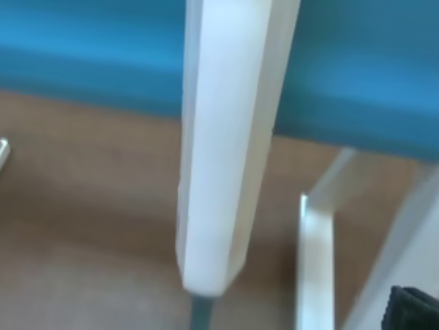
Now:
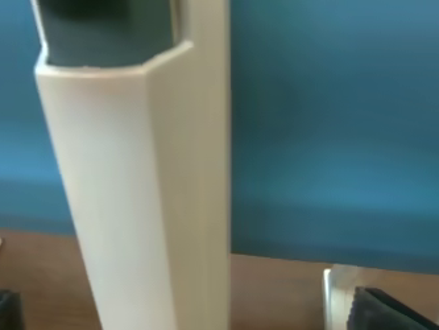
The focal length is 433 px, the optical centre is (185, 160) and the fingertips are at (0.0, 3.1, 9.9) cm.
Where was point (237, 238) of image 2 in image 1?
[279, 120]
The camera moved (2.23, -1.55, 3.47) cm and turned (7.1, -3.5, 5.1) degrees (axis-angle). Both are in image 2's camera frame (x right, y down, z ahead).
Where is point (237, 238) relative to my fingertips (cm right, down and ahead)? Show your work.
Same point in image 1: (279, 120)
Lens distortion: small
Without the rotation = (279, 120) rotated by (-7.1, 3.5, -5.1) degrees = (305, 164)
Shift in y = 164 - 238 = -74 px
Pixels from centre = 164 - 160 = 4 px
Depth = (focal length * move down - pixels from centre * move ahead) / shift = (433 * (-1.55) - 4 * 3.47) / (-74) = (-671.15 - 13.88) / (-74) = -685.03 / (-74) = 9.3 cm
Right of the camera = (x - centre x) * depth / focal length = (237 - 185) * 9.3 / 433 = 1.1 cm
Down from the camera = (y - centre y) * depth / focal length = (238 - 160) * 9.3 / 433 = 1.7 cm
Offset = (right, down, depth) - fingertips = (1.1, 1.7, 9.3) - (0.0, 3.1, 9.9) = (1.1, -1.4, -0.6) cm
Would the fingertips close on that exact spot? maybe
